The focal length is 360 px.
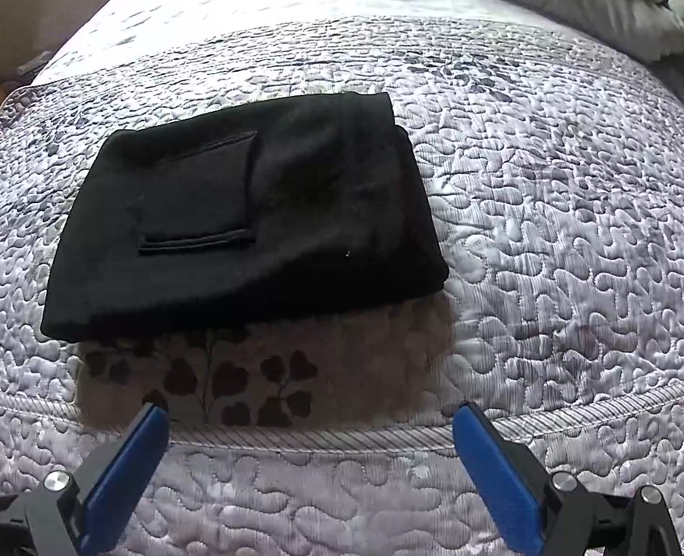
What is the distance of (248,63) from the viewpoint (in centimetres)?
43.5

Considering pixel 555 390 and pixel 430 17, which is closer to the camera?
pixel 555 390

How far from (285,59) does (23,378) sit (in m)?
0.50

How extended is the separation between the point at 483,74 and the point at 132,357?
0.51m

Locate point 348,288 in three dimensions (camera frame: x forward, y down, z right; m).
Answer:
(0.220, 0.007, 0.004)

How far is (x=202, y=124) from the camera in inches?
10.46

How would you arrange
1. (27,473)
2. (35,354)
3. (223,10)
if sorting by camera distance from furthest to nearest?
(223,10)
(35,354)
(27,473)

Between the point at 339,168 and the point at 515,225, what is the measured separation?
6.09 inches

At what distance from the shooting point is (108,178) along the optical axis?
0.26m

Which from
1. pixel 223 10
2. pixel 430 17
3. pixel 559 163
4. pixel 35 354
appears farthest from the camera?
pixel 223 10

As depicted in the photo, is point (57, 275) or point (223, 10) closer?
point (57, 275)

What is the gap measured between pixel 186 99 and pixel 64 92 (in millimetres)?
386

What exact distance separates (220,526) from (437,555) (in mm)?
145

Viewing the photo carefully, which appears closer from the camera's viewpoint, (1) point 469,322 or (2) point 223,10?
(1) point 469,322

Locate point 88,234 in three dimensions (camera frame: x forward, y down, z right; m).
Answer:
(0.240, -0.040, -0.206)

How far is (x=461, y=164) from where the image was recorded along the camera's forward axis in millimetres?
306

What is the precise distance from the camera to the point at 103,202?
25.5cm

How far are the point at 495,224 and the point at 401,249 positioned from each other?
0.12 meters

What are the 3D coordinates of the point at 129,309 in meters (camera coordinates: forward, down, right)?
(0.206, 0.018, -0.139)

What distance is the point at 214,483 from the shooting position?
7.88 inches

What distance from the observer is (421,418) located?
224 millimetres

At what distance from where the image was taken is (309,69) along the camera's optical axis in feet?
1.34

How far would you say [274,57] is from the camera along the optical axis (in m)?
0.44
